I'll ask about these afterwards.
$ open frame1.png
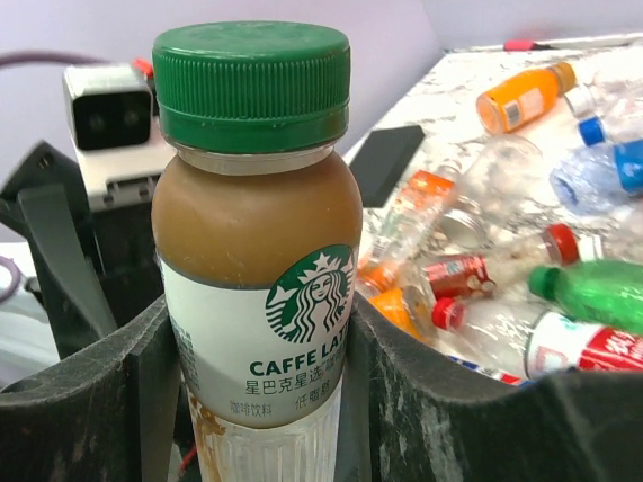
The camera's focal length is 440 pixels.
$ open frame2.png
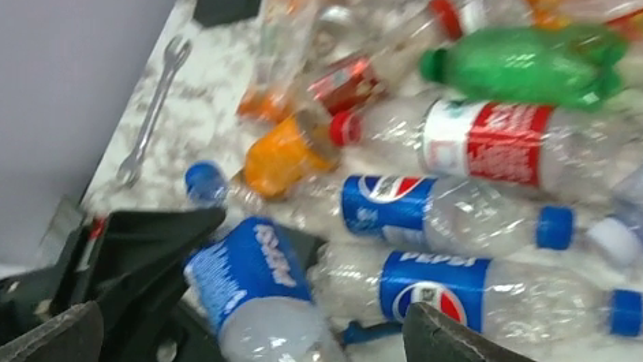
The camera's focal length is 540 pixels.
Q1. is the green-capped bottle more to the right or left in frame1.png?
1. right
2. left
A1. 1. right

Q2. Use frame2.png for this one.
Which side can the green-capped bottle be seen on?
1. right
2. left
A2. 1. right

